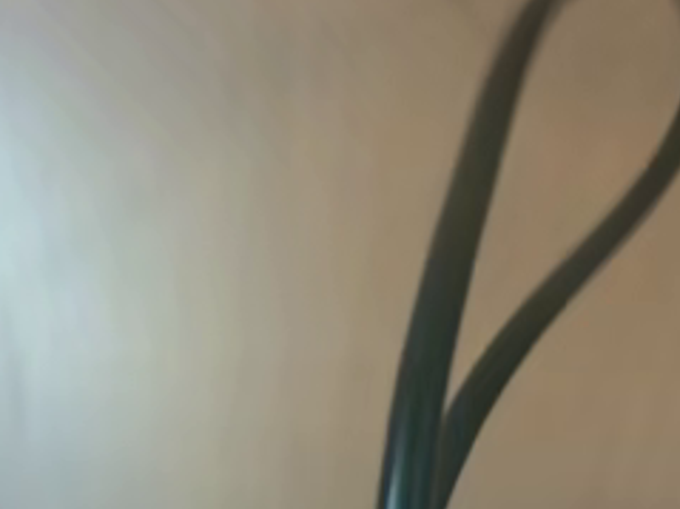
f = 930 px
Input: What's the distance between the surface at (604, 302) and the surface at (513, 163)? I need it in mm.
Output: 39 mm.
Input: The surface at (137, 38) from the surface at (322, 473), distance? I need it in mm.
Output: 119 mm.
Input: Find the real distance, not the image one, between the surface at (422, 231) and the surface at (89, 98). I need it in mm.
Output: 92 mm.
Input: Is the surface at (89, 98) less than 180 mm from the camera? Yes or no?
Output: No.
Input: Work out how far the surface at (604, 302) is from the camera's viewpoint. I need it in mm.
Output: 210 mm.
Input: Compute the depth of the surface at (374, 4) in camera coordinates. I need it in mm.
Output: 228 mm.
Input: How far off is the surface at (137, 38) from whoever took this picture? I need it in mm.
Output: 239 mm.
